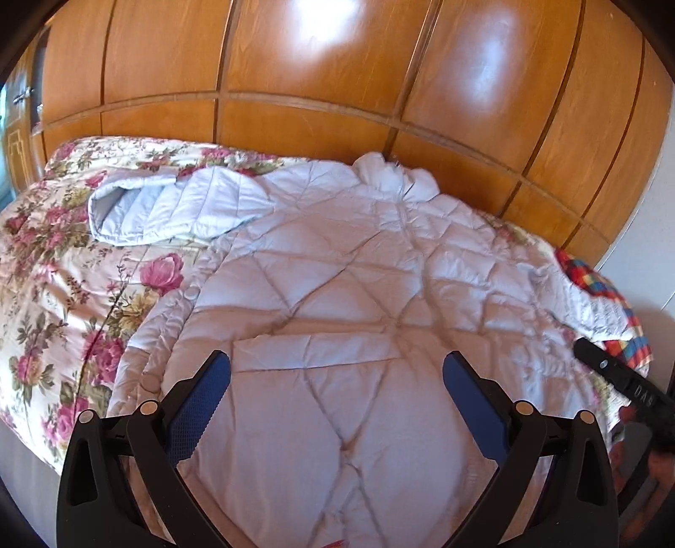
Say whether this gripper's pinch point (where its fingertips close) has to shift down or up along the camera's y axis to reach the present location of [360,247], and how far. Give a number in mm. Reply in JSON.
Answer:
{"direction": "up", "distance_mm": 76}

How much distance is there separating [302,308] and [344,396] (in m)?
0.09

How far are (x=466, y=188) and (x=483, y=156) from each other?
0.310 feet

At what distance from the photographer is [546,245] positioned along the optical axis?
1.753ft

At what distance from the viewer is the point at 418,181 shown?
44.0 cm

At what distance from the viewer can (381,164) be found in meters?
0.42

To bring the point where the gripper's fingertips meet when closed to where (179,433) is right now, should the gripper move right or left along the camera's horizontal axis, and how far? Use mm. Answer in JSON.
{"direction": "left", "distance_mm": 48}

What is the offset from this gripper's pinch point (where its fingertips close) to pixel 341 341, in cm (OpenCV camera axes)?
(0.4, 1.0, 6.1)

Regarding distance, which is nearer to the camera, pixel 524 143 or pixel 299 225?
pixel 299 225

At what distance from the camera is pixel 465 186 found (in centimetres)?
54.3

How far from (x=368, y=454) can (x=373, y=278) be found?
0.18 m

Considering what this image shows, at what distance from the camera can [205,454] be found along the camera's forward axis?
0.376ft

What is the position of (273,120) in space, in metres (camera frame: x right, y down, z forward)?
(-0.130, -0.334, 0.458)

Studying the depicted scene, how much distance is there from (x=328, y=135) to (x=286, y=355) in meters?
0.47

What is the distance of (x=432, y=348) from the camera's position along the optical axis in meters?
0.21

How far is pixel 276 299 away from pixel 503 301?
0.28 metres

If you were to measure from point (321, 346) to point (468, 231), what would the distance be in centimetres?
35.7

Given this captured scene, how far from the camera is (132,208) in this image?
0.28 meters

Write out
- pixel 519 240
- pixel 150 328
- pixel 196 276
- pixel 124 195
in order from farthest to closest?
pixel 519 240 > pixel 124 195 > pixel 196 276 > pixel 150 328

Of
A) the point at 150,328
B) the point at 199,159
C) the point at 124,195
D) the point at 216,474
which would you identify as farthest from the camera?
the point at 199,159

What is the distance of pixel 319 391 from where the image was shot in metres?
0.16

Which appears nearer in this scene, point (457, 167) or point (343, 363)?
point (343, 363)

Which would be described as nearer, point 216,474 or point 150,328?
point 216,474

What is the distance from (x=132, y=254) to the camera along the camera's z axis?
0.25 meters

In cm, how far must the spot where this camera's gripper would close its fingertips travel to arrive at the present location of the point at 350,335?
7.0

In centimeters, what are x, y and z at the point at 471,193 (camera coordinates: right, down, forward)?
(33.2, -21.6, 55.4)

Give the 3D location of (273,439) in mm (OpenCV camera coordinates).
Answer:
(-37, 92, 129)
